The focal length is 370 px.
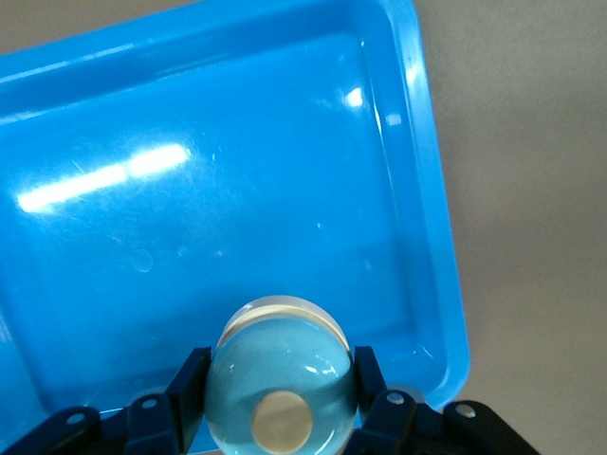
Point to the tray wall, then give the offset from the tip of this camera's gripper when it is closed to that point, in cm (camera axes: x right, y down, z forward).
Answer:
(444, 284), offset (9.2, -2.7, 5.0)

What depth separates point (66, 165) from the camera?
0.24m

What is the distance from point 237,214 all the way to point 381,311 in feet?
0.38

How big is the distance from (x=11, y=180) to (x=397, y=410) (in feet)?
0.89

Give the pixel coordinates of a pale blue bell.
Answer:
(281, 380)

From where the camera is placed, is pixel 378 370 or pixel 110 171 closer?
pixel 378 370

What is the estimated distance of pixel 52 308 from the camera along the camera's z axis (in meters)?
0.26

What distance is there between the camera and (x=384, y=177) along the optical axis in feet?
0.75

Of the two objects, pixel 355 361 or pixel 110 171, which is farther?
pixel 110 171

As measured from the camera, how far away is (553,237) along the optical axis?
0.781 ft

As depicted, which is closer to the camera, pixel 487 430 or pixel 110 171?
pixel 487 430

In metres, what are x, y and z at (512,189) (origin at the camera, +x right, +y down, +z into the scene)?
(0.132, -0.025, 0.233)

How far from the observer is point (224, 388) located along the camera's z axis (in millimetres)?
127

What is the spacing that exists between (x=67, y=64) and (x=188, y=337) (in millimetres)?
184

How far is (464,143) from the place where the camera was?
0.747ft

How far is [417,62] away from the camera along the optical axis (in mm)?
190

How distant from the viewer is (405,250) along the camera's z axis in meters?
0.24

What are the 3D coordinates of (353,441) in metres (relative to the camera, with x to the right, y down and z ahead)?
(0.011, 0.051, 0.087)

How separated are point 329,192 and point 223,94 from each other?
8.9cm
